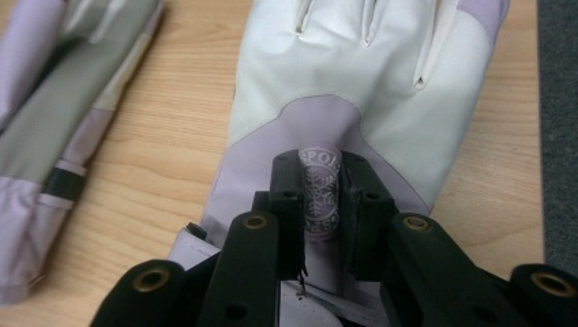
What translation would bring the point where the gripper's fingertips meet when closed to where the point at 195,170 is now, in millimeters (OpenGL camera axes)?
(-63, 2, -60)

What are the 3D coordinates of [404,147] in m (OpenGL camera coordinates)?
(0.041, 0.005, -0.105)

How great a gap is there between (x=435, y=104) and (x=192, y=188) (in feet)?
0.424

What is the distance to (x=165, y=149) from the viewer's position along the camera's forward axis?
0.182m

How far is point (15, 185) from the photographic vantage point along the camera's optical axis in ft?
0.512

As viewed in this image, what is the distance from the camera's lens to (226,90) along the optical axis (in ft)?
0.619

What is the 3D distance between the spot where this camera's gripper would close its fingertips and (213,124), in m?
0.093

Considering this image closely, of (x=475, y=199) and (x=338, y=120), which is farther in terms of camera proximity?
(x=475, y=199)

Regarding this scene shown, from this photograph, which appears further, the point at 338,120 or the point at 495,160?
the point at 495,160

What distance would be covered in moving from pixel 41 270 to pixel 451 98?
0.224 m

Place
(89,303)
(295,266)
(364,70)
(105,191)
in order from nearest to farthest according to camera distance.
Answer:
(295,266), (364,70), (89,303), (105,191)

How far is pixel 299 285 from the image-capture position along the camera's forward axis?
0.269 feet

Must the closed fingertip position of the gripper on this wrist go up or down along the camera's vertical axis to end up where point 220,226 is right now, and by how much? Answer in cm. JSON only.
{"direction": "down", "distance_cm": 2.0}

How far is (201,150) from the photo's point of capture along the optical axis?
0.177 metres

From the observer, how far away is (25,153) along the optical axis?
0.162m

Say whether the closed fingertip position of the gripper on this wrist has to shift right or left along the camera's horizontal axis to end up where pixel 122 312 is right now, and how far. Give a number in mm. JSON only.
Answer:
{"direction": "left", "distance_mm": 36}

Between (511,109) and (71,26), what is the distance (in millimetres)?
278

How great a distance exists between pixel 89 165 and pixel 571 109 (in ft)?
3.365

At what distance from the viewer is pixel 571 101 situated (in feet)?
2.478

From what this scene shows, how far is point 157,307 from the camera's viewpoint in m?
0.049

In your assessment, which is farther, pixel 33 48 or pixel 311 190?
pixel 33 48

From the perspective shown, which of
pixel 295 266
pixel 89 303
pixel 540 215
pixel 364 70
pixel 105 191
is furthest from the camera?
pixel 105 191

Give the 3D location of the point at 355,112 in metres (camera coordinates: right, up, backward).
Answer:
(0.021, 0.016, -0.096)

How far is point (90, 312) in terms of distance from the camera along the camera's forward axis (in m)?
0.156

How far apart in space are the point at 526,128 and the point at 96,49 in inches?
9.97

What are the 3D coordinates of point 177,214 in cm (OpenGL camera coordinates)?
(-6.2, -2.9, -16.5)

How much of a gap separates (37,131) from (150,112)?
0.199 ft
